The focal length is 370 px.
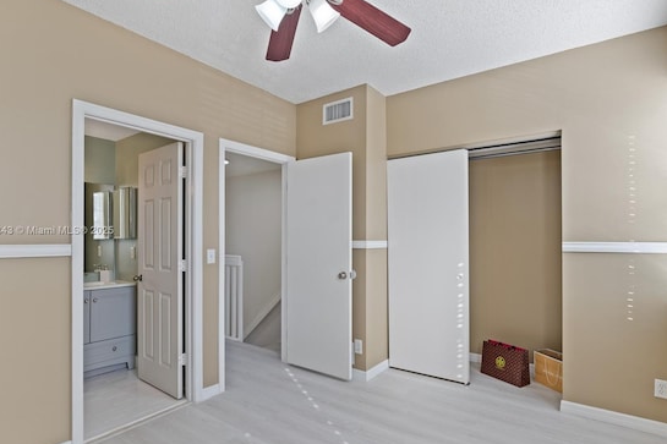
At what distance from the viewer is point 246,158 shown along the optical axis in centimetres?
393

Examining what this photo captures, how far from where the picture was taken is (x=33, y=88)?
205cm

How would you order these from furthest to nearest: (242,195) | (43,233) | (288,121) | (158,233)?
1. (242,195)
2. (288,121)
3. (158,233)
4. (43,233)

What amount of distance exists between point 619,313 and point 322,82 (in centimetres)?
279

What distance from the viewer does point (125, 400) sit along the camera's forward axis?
2.79m

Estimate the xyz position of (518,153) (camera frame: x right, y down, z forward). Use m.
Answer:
(1.65, -0.61, 3.25)

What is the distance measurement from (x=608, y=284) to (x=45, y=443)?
347 cm

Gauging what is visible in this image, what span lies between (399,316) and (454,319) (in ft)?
1.70

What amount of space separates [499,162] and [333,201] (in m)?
1.60

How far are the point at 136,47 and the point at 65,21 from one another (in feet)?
1.26

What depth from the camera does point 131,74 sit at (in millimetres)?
2466

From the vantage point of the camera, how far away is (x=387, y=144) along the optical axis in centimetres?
350

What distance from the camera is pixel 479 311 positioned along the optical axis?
3.49 meters

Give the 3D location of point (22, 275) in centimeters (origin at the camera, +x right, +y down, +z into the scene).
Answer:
(-161, 28, 199)

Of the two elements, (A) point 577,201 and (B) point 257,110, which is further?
(B) point 257,110

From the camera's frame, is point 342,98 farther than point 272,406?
Yes

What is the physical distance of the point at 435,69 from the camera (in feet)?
9.54

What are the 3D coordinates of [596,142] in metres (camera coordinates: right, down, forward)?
(1.78, -0.54, 2.44)

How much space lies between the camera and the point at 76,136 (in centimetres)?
219

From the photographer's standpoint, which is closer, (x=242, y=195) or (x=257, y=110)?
(x=257, y=110)

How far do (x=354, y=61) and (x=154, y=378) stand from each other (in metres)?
2.98

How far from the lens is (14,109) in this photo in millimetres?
1981

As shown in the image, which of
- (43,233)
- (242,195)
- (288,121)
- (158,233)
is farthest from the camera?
(242,195)
